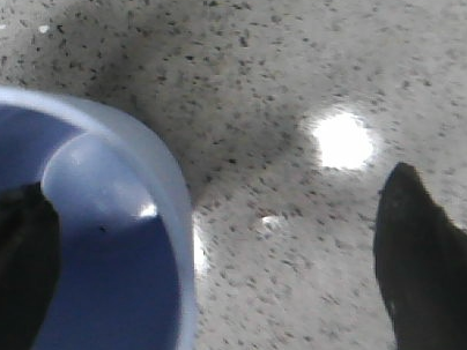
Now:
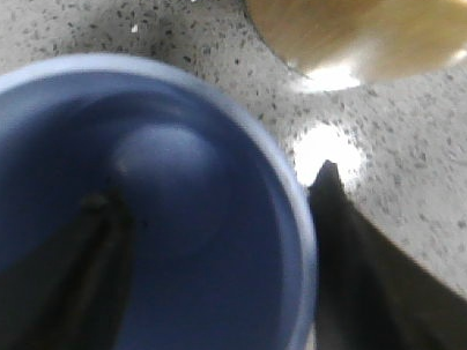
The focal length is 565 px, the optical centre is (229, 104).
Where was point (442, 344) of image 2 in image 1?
on the gripper
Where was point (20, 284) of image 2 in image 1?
on the gripper
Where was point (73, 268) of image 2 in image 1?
on the gripper
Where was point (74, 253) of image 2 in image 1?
on the gripper
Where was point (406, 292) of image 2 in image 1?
on the gripper
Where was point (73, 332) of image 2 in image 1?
on the gripper
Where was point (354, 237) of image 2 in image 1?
on the gripper
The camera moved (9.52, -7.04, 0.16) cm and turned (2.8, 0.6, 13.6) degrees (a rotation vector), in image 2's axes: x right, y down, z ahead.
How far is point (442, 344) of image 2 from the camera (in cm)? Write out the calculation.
Match in image 1: it moves with the camera, so can't triangulate
Depth by eye ≈ 6.8 cm
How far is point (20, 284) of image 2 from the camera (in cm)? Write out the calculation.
Match in image 1: it moves with the camera, so can't triangulate
Depth by eye ≈ 8.2 cm
